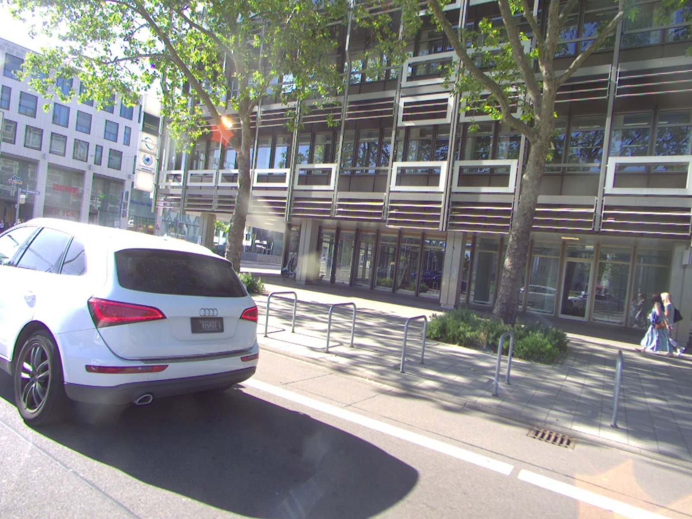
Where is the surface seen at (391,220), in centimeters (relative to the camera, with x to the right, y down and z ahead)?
(181, -149, 1687)

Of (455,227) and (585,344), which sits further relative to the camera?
(455,227)

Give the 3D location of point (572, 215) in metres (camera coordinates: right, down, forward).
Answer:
(7.78, -1.45, 14.42)

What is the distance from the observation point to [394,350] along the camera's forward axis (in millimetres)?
8508

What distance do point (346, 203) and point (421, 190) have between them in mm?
3386

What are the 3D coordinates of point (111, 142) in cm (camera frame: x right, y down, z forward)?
(-3178, -1523, 5951)

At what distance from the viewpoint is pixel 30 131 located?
5221 centimetres

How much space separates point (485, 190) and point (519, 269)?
5387 mm

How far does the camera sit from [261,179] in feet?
72.9

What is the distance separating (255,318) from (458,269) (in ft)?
45.4

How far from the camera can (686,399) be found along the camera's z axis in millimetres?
7018

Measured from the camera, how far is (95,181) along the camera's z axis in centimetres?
6147

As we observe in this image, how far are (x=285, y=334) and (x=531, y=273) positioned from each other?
12823 mm

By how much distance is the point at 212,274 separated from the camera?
4504mm

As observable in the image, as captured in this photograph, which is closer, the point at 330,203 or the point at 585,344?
the point at 585,344

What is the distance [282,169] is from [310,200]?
342 cm

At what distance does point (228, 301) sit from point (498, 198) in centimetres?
1289

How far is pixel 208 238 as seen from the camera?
25020 mm

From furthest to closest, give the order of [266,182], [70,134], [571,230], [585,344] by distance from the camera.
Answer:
1. [70,134]
2. [266,182]
3. [571,230]
4. [585,344]

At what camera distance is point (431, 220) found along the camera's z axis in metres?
16.1

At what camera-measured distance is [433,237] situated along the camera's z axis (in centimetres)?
2047

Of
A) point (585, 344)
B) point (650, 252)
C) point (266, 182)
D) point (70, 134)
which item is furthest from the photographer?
point (70, 134)

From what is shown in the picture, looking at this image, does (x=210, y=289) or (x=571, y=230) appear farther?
(x=571, y=230)
